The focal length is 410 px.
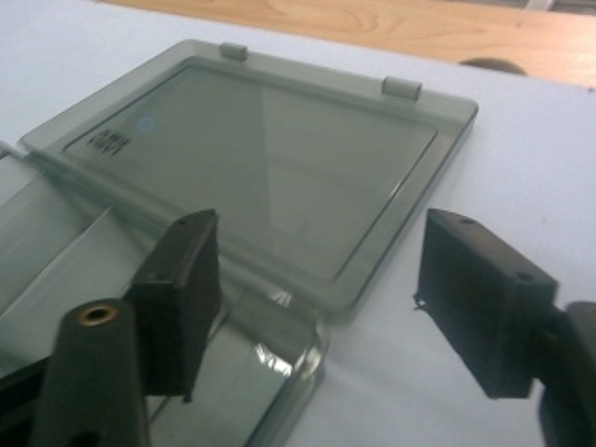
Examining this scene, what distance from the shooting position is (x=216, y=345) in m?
0.160

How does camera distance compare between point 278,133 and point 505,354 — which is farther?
point 278,133

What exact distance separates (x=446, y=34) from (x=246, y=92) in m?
0.149

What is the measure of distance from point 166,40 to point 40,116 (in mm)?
109

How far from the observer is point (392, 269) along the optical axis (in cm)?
16.9

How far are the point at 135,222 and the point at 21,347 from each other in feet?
0.196

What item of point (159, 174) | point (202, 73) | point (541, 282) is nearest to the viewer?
point (541, 282)

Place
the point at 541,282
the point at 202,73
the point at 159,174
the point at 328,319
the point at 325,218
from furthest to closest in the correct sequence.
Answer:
1. the point at 202,73
2. the point at 159,174
3. the point at 325,218
4. the point at 328,319
5. the point at 541,282

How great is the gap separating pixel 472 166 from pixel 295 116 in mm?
99

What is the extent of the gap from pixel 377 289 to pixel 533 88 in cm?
14.1

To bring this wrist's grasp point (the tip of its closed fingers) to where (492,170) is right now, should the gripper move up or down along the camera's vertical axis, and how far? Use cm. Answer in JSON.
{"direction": "up", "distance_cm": 3.1}

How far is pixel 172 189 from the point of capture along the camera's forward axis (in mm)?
215

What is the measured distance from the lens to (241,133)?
0.762 feet

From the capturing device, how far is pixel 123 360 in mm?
56

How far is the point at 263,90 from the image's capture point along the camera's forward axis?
25.1 centimetres

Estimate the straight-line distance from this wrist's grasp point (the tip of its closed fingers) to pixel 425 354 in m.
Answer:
0.068

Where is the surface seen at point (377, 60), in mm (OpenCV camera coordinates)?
(48, -99, 248)

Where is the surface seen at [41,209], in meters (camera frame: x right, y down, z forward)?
(-0.119, -0.007, 0.182)

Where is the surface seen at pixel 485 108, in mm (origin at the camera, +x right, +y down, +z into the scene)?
(96, -59, 211)

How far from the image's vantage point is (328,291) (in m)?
0.167

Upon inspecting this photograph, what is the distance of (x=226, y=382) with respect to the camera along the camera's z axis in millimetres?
152

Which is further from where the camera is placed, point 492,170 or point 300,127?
point 300,127

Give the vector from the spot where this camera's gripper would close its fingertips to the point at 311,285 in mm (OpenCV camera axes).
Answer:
(1, 20, 57)

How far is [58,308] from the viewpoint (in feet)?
0.498

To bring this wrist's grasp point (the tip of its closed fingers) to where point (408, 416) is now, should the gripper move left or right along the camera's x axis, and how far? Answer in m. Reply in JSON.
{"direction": "right", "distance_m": 0.033}

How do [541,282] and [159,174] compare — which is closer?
[541,282]

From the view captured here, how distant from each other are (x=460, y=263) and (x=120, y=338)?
6.7cm
